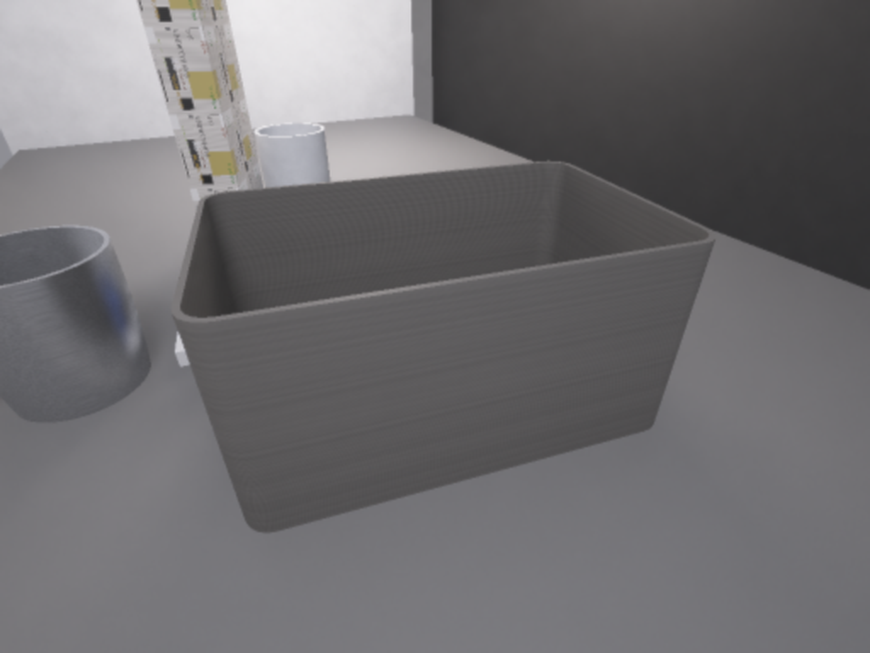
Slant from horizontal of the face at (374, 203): 90°
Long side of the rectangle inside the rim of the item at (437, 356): 0.251 m
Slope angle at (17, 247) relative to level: 90°
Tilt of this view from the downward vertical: 57°
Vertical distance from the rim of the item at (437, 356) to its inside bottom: 0.125 m
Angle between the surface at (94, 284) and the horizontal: 90°
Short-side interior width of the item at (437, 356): 0.158 m
